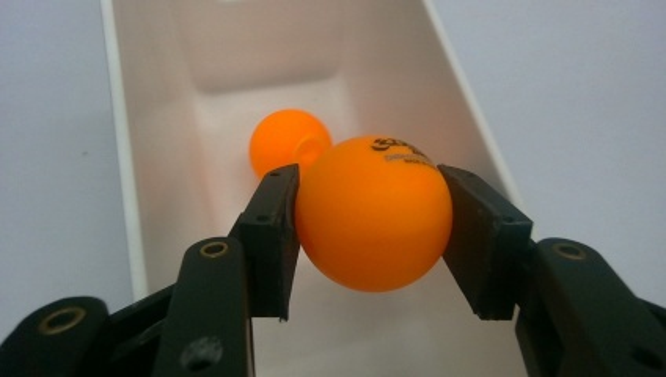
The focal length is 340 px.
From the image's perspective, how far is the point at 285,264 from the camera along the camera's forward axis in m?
0.079

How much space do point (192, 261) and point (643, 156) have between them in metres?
0.277

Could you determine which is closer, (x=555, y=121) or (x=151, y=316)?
(x=151, y=316)

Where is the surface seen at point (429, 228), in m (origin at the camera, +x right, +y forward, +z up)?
(0.023, 0.081, -0.009)

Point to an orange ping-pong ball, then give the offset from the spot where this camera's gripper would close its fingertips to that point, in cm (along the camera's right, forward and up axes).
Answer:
(373,212), offset (-0.1, -3.3, -0.4)

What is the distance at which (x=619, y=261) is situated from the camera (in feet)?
0.631

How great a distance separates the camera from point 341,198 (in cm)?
8.1

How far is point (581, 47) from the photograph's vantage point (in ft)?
0.808

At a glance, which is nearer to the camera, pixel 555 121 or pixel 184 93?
pixel 184 93

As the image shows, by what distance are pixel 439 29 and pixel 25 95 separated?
0.217 meters

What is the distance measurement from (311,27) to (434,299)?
14.6 cm

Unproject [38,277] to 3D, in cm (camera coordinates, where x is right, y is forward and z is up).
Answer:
(-13.6, 15.7, -4.1)

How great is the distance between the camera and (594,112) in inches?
8.95

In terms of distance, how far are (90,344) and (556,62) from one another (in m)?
0.294

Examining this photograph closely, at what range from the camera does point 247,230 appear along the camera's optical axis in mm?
74

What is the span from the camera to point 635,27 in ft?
0.849

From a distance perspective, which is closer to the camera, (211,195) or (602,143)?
(211,195)

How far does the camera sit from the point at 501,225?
0.071 meters
